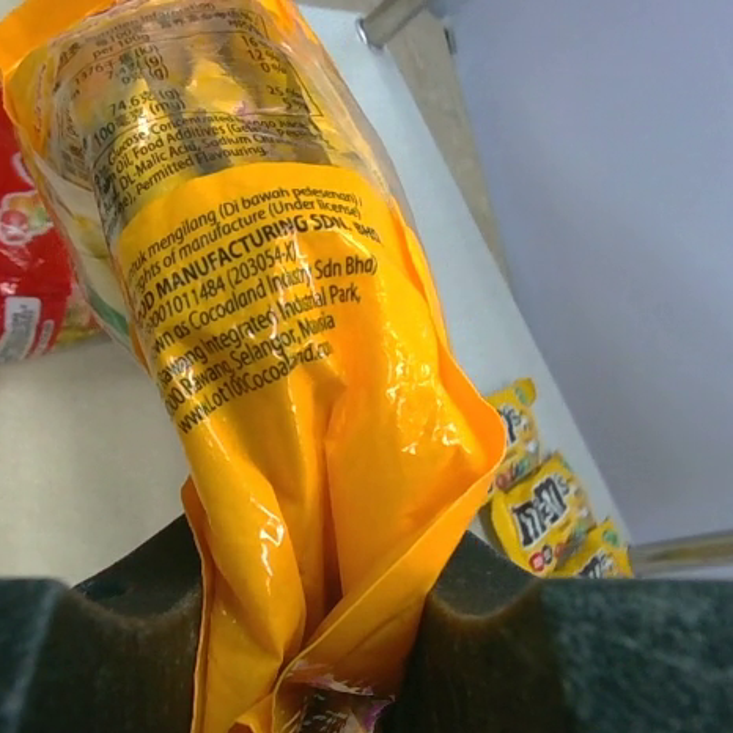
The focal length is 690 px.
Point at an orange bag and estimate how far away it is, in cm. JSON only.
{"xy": [216, 176], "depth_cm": 8.9}
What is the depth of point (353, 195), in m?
0.09
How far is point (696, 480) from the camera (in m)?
0.59
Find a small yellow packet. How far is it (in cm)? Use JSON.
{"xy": [540, 511], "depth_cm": 42.9}
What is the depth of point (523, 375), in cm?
51.5
